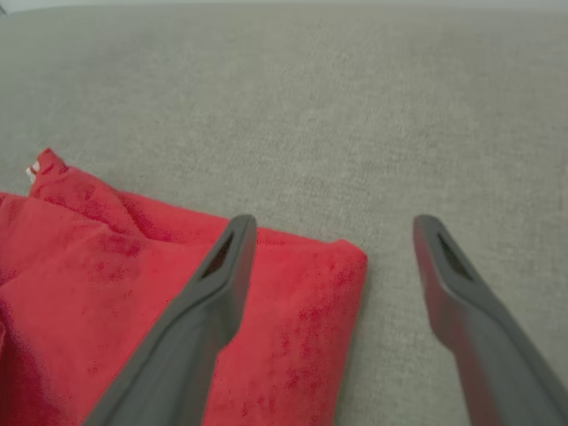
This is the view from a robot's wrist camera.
the camera and point 25,337 more than 44 centimeters apart? True or false? false
Give the range difference of point 531,192 relative to point 253,356. Answer in centimetres. 3.7
Any idea how far point 152,126 is from point 253,356 (centimetres)? 20.8
Between point 320,120 and point 281,425, which is further from where the shot was taken? point 320,120
I'd like the distance from the camera to point 138,124. Answer in centimetres. 31.6
How far away from the viewer does point 152,126 sit (centimetres)? 30.9
Give an estimate of the distance between point 531,192 and point 281,425. Answer in centimetres. 17.1
Using depth, how far is point 25,337 from point 320,120 (centimetres)? 20.5
